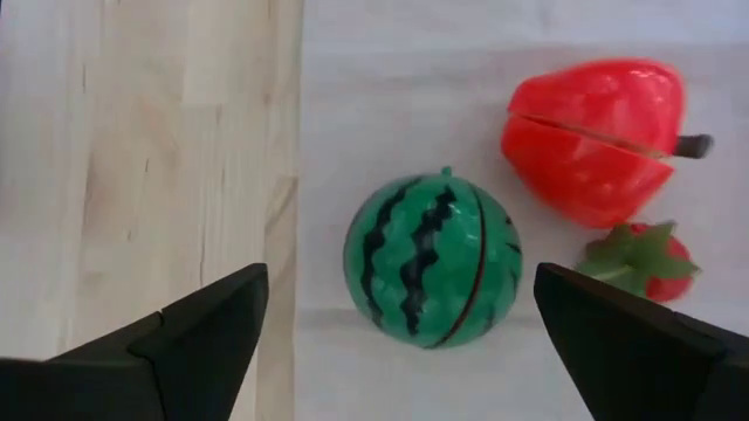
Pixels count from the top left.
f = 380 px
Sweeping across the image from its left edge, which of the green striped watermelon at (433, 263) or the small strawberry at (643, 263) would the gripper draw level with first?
the green striped watermelon
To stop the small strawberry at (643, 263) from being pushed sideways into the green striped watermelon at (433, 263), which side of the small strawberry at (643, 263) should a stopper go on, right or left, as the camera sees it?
left
